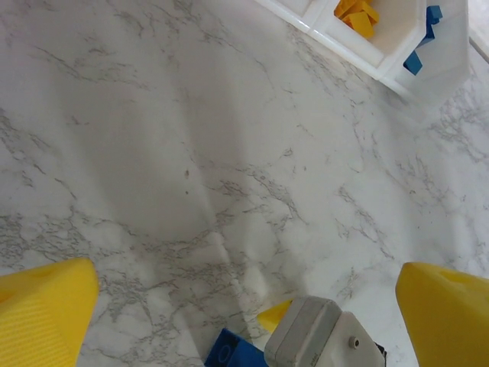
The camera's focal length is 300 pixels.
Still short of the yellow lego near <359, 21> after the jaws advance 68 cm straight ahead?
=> no
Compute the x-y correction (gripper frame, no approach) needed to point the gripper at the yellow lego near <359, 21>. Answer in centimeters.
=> right: 13.6 cm, then up: 6.5 cm
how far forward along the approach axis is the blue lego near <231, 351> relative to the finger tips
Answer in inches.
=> around 2.6 in
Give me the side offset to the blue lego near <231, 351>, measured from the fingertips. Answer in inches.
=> left: 0.4 in
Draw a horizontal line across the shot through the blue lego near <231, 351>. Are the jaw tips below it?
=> no
